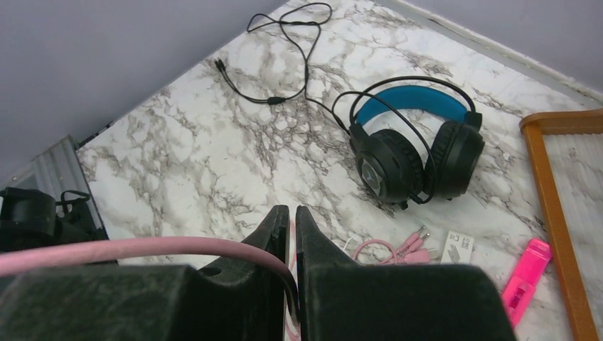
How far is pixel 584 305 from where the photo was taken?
12.69 inches

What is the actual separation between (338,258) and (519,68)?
587mm

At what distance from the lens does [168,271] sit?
34mm

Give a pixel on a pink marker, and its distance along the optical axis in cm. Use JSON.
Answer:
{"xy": [526, 280], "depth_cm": 35.4}

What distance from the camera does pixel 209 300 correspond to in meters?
0.04

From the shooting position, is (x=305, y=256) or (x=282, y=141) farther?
(x=282, y=141)

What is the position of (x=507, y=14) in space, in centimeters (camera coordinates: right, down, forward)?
(33.3, -25.8, 49.7)

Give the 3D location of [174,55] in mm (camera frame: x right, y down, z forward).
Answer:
(-298, -270, 709)

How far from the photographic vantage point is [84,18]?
1.852 ft

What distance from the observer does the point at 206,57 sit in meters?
0.72

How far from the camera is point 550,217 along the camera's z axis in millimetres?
368

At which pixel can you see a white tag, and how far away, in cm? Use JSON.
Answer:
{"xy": [455, 245], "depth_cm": 38.6}

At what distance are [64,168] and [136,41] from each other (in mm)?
307

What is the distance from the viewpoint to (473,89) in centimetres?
50.7

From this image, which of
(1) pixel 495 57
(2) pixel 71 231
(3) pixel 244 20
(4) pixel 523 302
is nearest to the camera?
(4) pixel 523 302

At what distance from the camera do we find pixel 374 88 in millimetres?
552

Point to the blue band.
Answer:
(412, 97)

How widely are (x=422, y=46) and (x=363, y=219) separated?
35.9 centimetres

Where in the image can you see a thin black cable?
(306, 69)

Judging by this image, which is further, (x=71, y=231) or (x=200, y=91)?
(x=200, y=91)

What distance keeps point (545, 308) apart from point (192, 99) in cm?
66.9
